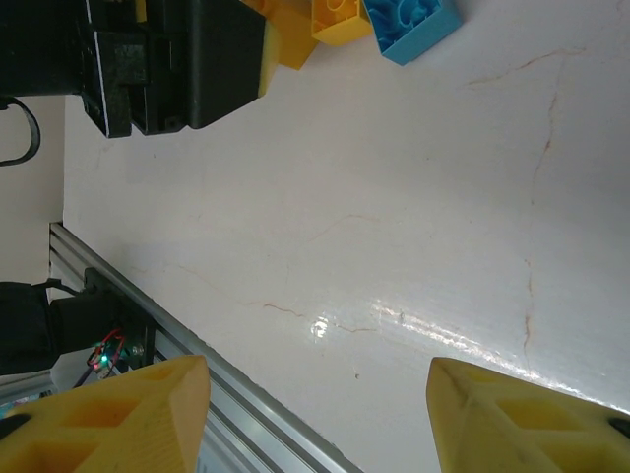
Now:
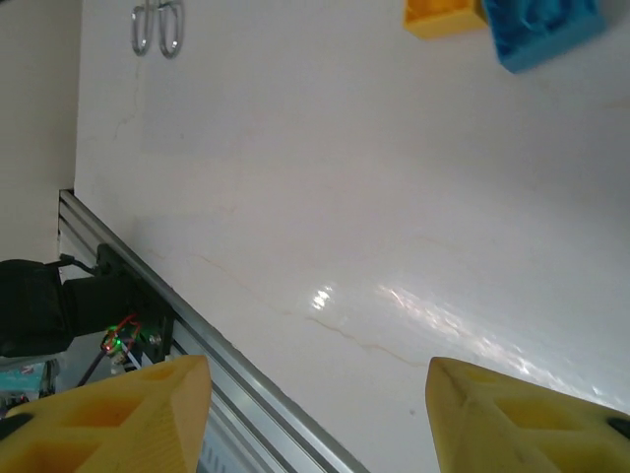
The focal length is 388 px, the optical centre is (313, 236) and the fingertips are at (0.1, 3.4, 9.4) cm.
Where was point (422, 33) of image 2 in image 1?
[328, 40]
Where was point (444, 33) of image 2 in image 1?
[347, 38]
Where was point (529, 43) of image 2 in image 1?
[403, 38]
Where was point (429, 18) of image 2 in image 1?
[331, 26]
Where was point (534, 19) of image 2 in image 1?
[408, 20]
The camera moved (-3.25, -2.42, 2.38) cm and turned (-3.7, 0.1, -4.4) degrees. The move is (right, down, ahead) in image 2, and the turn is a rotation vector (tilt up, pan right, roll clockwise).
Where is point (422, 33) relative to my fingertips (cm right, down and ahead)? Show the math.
Match in image 1: (328, 40)
Lens distortion: small
Without the rotation = (328, 40) rotated by (3.7, -0.1, 4.4) degrees = (344, 9)
Shift in x = 344 - 422 = -78 px
Pixels from centre = 344 - 313 = 31 px
Depth = (focal length × move right - pixels from centre × move ahead) / shift = (388 × (-3.25) - 31 × 2.38) / (-78) = (-1261 - 73.78) / (-78) = -1334.78 / (-78) = 17.1 cm
Right of the camera ≈ 4.9 cm
Down from the camera ≈ -9.1 cm
Offset = (right, down, depth) - fingertips = (4.9, -9.1, 17.1) - (0.1, 3.4, 9.4) = (4.8, -12.5, 7.7) cm
Would the fingertips close on that exact spot? no
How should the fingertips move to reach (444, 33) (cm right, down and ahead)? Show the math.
Match in image 1: (347, 38)
Lens distortion: small
Without the rotation = (347, 38) rotated by (3.7, -0.1, 4.4) degrees = (364, 9)
Shift in x = 364 - 444 = -80 px
Pixels from centre = 364 - 313 = 51 px
Depth = (focal length × move right - pixels from centre × move ahead) / shift = (388 × (-3.25) - 51 × 2.38) / (-80) = (-1261 - 121.38) / (-80) = -1382.38 / (-80) = 17.3 cm
Right of the camera = (x - centre x) × depth / focal length = (444 - 313) × 17.3 / 388 = 5.8 cm
Down from the camera = (y - centre y) × depth / focal length = (33 - 236) × 17.3 / 388 = -9.1 cm
Offset = (right, down, depth) - fingertips = (5.8, -9.1, 17.3) - (0.1, 3.4, 9.4) = (5.7, -12.5, 7.9) cm
Would the fingertips close on that exact spot? no
